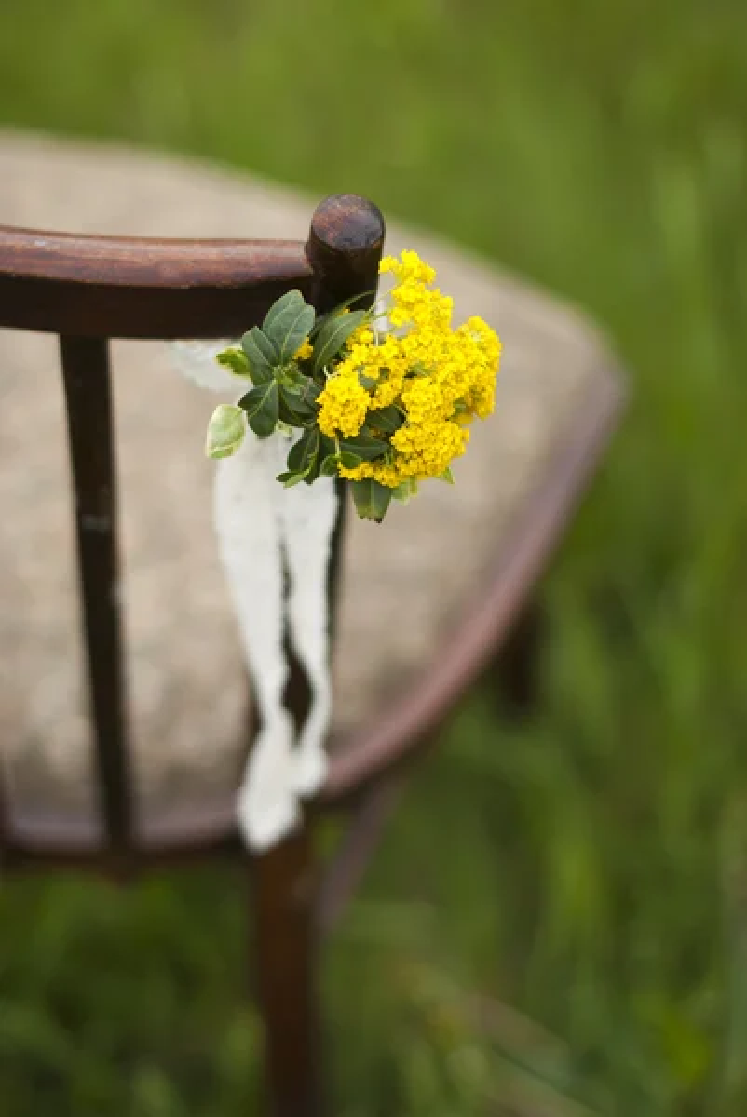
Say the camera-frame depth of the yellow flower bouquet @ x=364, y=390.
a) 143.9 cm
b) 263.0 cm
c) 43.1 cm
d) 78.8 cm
d) 78.8 cm
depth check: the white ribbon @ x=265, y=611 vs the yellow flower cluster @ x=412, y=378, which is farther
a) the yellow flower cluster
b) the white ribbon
b) the white ribbon
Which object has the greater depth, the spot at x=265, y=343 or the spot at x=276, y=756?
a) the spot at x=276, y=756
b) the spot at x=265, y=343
a) the spot at x=276, y=756
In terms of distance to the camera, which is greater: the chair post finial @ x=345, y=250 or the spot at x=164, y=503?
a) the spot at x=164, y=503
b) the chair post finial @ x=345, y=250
a) the spot at x=164, y=503
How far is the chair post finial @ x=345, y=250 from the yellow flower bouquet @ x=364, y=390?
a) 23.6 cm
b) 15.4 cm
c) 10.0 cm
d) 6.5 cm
d) 6.5 cm
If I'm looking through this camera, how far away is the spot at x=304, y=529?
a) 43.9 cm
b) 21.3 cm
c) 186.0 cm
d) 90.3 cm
d) 90.3 cm
